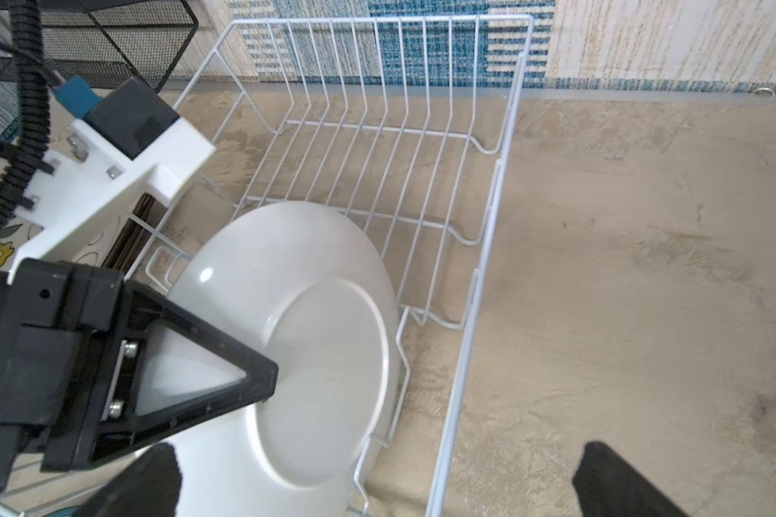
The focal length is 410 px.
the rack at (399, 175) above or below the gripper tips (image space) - above
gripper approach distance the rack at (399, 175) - 37.5 centimetres
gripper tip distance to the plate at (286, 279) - 13.9 centimetres
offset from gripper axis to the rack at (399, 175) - right 2.8 centimetres; down 6.0 centimetres
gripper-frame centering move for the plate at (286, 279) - left 4.8 centimetres; down 3.1 centimetres
